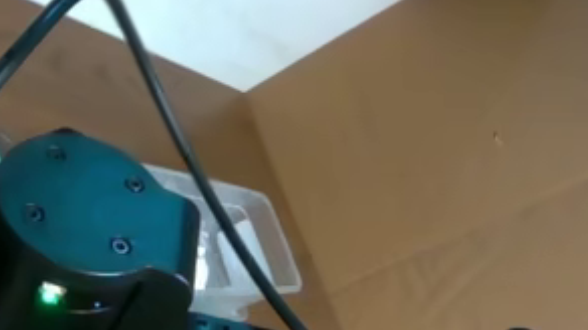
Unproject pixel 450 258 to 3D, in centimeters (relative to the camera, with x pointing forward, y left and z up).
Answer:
(108.8, -23.9, -14.6)

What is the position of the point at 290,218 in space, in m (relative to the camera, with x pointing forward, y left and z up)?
(1.187, 0.010, -0.094)

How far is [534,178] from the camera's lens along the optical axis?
3.472 ft

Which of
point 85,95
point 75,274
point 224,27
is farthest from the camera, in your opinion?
point 224,27

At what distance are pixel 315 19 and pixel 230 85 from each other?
0.682ft

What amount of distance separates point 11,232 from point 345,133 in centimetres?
103.4

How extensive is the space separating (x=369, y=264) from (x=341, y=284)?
6.0 centimetres

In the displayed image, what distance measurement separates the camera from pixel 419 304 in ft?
3.593

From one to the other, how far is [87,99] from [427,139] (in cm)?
58.6

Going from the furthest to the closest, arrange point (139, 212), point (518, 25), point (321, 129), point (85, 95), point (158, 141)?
point (321, 129) > point (518, 25) > point (158, 141) > point (85, 95) > point (139, 212)

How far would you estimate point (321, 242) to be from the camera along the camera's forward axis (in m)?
1.170

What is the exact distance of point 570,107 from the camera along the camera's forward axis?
105.3cm

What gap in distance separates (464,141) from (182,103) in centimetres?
45.7

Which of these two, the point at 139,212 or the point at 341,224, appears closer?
the point at 139,212

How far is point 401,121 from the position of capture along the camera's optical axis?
114.9cm

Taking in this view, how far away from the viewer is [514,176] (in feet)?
3.510

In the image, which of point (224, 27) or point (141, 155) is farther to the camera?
point (224, 27)

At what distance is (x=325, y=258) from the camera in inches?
45.87

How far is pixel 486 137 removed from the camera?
3.585ft

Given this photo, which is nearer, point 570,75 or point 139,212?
point 139,212

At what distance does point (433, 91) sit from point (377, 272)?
31.6 cm

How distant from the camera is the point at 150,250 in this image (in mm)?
185

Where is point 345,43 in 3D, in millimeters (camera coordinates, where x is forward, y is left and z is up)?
(1213, -89, 223)
